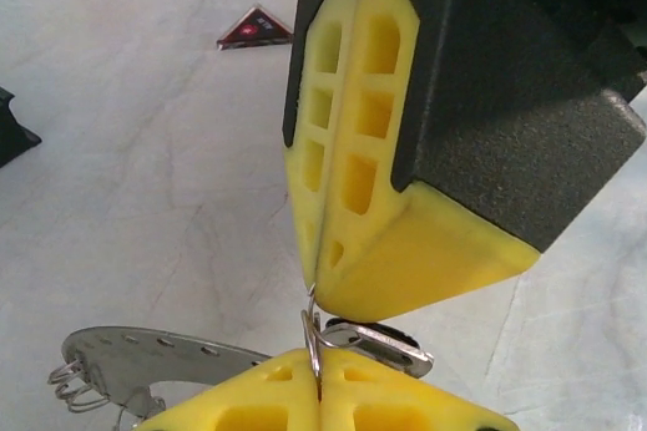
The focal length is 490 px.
Q: End effector frame, image vertical: up or down toward the red triangle at (252, 29)?
A: up
Q: Determine if the red triangle at (252, 29) is positioned left of the end effector. True or false?
A: true
Q: Measured only along the gripper's pointing direction, how far away from the fingertips is the red triangle at (252, 29)? (Unit: inches)
A: 14.8 inches
